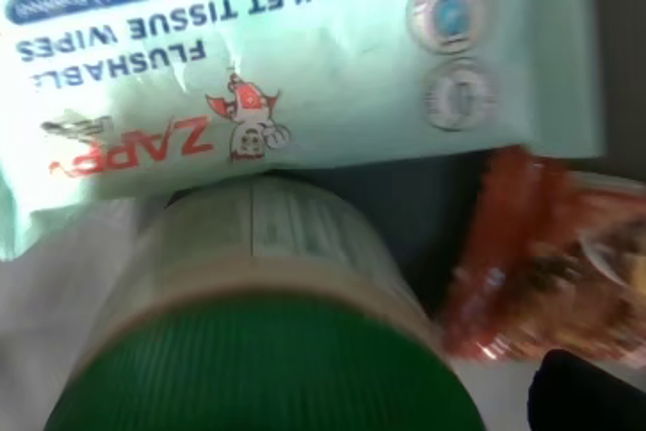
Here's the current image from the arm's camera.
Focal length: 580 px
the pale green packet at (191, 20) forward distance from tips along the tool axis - 3 cm
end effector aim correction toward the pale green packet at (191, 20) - Left: 1 cm and up: 5 cm
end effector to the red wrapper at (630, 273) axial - 3 cm
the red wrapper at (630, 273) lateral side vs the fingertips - Right
